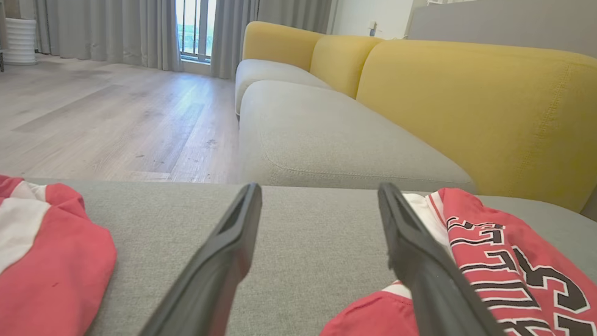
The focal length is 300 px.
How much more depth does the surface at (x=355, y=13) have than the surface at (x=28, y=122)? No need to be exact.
Just about 4 ft.

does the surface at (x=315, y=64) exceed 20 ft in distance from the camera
no

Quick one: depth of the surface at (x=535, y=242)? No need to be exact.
Maybe 1 ft.

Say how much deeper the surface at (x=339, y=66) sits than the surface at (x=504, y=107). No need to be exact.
The surface at (x=339, y=66) sits 4 ft further back.

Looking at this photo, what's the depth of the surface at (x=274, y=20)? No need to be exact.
Roughly 11 ft from the viewpoint.

